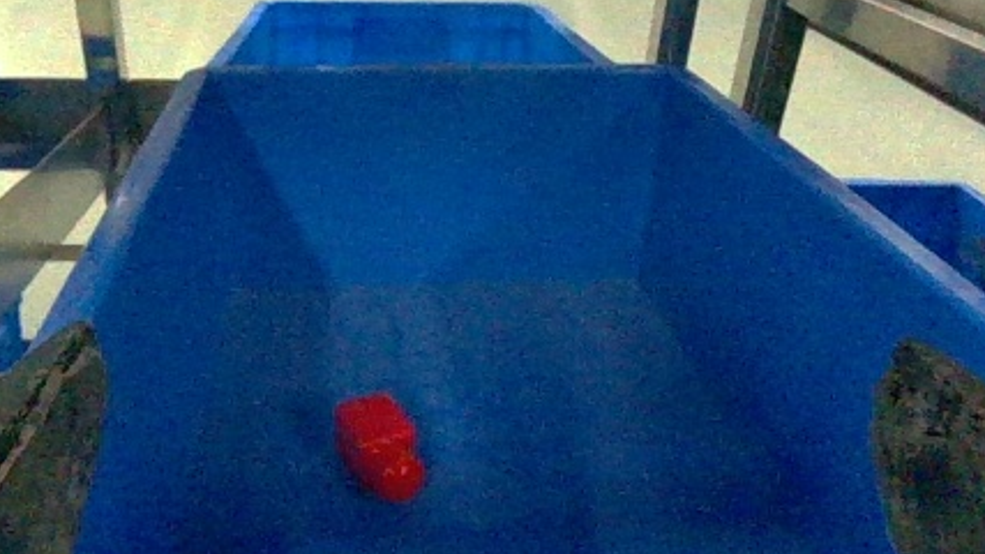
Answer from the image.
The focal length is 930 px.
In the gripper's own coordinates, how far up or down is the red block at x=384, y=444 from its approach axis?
30 cm down.
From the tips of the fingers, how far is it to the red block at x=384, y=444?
Approximately 40 cm.
